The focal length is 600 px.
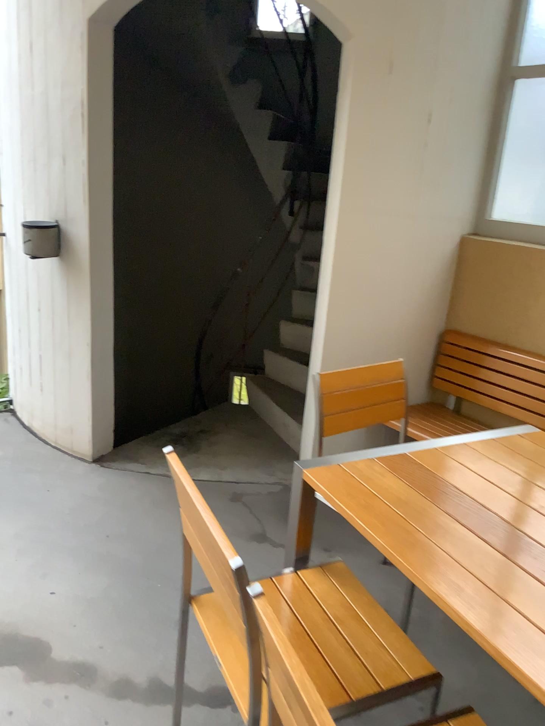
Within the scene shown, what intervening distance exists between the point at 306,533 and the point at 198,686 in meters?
0.58

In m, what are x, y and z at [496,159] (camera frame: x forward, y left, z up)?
(2.92, -1.09, 0.95)

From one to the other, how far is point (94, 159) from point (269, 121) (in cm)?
177

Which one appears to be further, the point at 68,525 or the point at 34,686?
the point at 68,525

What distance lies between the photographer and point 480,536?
1.33 meters

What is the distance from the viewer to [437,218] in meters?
2.90

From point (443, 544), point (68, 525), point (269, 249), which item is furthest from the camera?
point (269, 249)

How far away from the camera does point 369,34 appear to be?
2.45m

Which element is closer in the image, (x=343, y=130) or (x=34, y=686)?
(x=34, y=686)

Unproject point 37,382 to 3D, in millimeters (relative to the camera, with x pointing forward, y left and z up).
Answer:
(3225, 1253, -149)

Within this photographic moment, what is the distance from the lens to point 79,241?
275 cm

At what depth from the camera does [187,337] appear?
392 cm

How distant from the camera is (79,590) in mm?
2115

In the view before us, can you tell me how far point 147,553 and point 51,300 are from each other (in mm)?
1377

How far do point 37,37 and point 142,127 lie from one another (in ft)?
7.42

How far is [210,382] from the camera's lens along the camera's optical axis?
13.2ft

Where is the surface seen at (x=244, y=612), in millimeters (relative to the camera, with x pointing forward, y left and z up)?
(1068, 48, -456)

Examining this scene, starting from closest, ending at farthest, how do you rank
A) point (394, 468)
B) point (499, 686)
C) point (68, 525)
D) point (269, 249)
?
point (394, 468), point (499, 686), point (68, 525), point (269, 249)

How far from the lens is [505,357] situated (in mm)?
2795

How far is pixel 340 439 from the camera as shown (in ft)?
7.50

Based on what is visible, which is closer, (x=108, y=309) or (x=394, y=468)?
(x=394, y=468)

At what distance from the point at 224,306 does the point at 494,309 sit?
1.74 m

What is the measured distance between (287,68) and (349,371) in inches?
105
